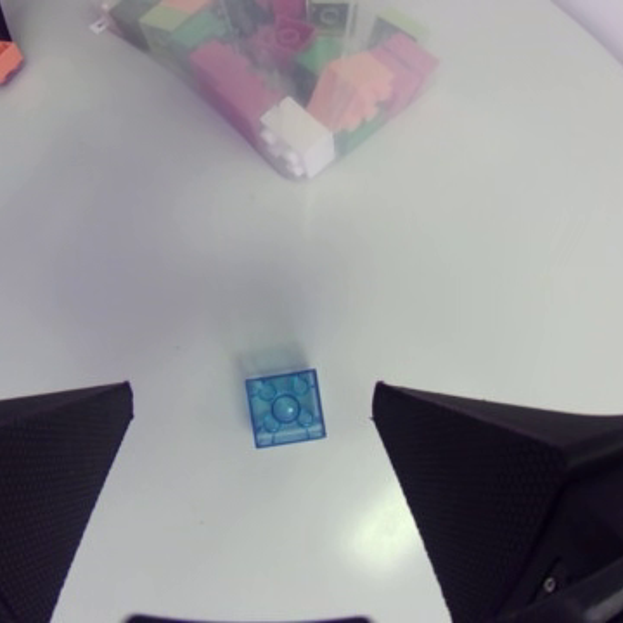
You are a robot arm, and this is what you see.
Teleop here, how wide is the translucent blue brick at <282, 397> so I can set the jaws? I'd say 3.0cm.
